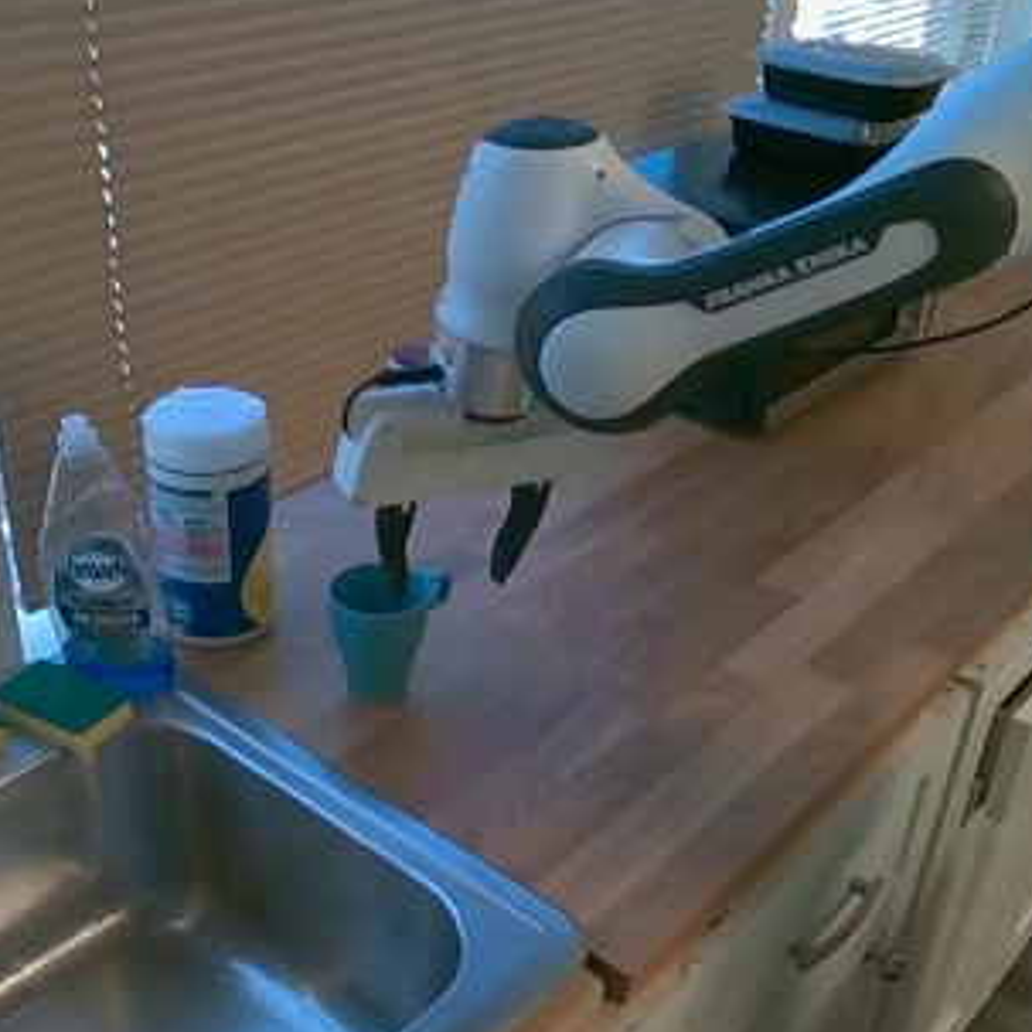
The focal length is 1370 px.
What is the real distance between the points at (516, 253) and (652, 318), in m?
0.128
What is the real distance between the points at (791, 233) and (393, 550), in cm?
37.9
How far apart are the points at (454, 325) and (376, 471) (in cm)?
11.0
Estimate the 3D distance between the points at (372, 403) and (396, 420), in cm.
1.9
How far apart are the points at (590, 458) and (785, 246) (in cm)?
30.7
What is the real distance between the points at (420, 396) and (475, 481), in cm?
8.3
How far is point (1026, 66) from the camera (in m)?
0.663
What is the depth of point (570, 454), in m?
0.971
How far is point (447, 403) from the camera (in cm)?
90.4
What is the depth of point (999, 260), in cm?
67.6
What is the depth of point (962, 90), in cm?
68.6
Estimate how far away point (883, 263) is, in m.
0.676
